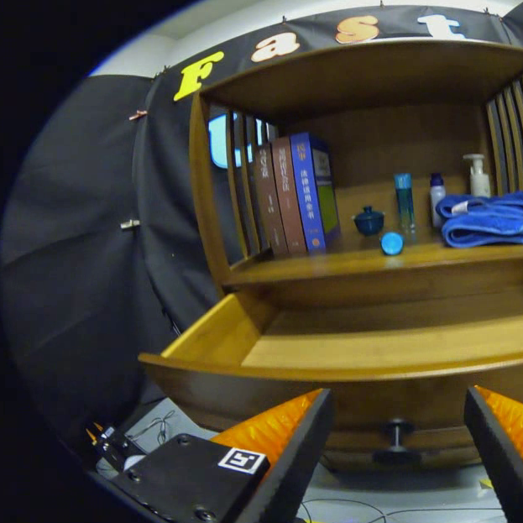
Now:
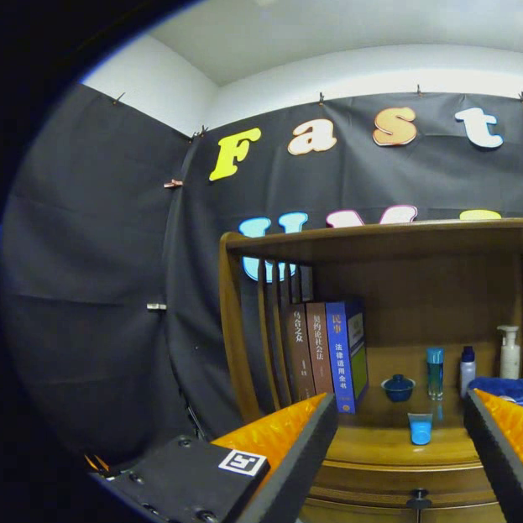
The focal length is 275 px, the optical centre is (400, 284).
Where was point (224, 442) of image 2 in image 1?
on the gripper
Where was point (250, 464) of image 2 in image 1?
on the gripper
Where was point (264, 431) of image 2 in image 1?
on the gripper
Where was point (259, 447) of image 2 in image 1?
on the gripper
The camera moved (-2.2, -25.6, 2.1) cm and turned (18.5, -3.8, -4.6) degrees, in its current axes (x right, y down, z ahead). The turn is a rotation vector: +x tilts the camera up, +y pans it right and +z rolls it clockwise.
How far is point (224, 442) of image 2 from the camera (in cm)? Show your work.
Same point in image 1: it moves with the camera, so can't triangulate
Depth by eye ≈ 7.0 cm
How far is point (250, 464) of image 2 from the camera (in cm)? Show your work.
Same point in image 1: it moves with the camera, so can't triangulate
Depth by eye ≈ 5.6 cm
